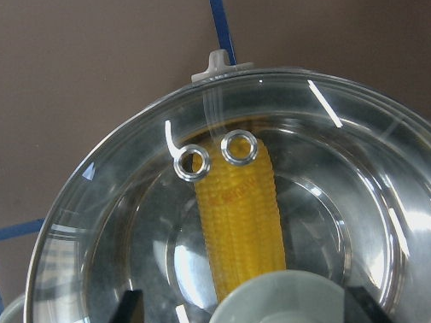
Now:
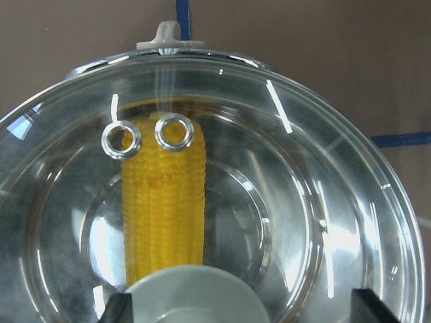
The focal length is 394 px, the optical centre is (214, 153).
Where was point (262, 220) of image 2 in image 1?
[336, 222]
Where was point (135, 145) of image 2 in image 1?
[205, 166]
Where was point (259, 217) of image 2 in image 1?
[333, 220]
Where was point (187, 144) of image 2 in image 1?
[253, 157]
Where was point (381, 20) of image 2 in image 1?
[419, 7]
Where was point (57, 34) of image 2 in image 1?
[115, 82]
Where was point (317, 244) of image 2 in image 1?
[398, 237]
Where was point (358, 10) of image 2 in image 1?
[393, 3]
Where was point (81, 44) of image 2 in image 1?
[137, 86]
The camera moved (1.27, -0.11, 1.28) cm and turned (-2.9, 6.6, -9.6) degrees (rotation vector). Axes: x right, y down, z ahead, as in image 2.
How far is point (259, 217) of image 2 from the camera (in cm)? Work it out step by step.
In image 1: (333, 220)
Lens distortion: small
Corrected for the turn = (333, 220) rotated by (2.9, -6.6, 9.6) degrees = (274, 213)
Shift in x = 274 − 259 = 15 px
Pixels from centre = 274 − 214 = 60 px
Depth = (focal length × move right − pixels from centre × move ahead) / shift = (394 × 1.27 − 60 × 1.28) / 15 = (500.38 − 76.8) / 15 = 423.58 / 15 = 28.2 cm
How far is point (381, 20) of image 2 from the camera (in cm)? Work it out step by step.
In image 1: (419, 7)
Lens distortion: small
Corrected for the turn = (419, 7) rotated by (2.9, -6.6, 9.6) degrees = (389, 24)
Shift in x = 389 − 381 = 8 px, too small to triangulate
Depth by eye ≈ 31.4 cm
